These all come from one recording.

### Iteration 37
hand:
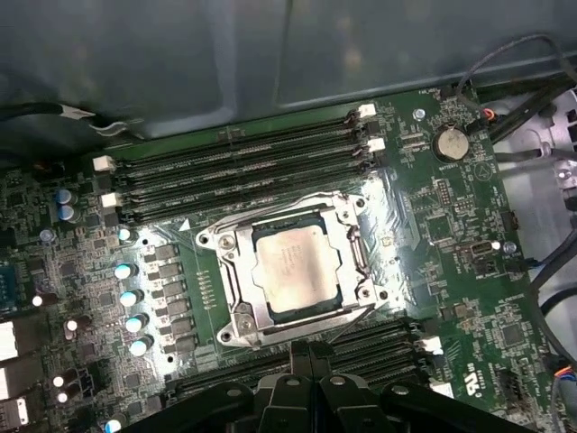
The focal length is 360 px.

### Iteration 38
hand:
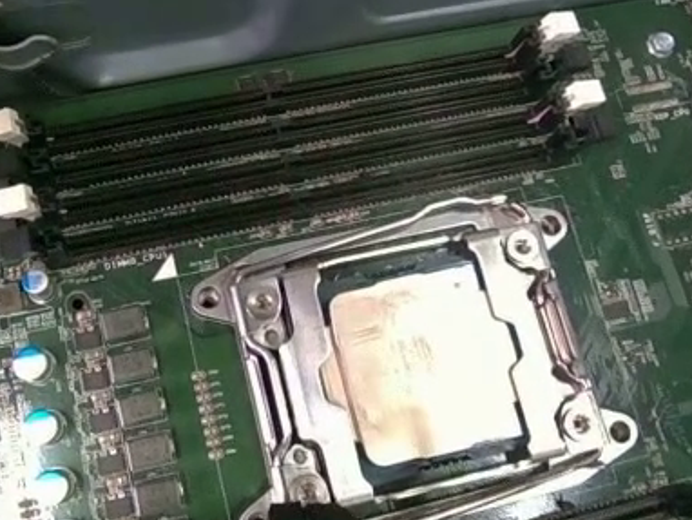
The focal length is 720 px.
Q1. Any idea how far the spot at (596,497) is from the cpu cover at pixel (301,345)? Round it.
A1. 8 centimeters

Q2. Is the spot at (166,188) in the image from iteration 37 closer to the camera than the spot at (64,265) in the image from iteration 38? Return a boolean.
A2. False

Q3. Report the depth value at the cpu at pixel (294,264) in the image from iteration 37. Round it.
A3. 20 centimeters

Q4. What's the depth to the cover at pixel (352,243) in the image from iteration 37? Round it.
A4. 21 centimeters

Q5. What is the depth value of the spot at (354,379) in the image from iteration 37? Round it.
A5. 12 centimeters

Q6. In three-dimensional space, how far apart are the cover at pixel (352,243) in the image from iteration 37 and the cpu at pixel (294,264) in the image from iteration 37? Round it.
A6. 4 centimeters

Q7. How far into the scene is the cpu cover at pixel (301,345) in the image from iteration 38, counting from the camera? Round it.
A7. 18 centimeters

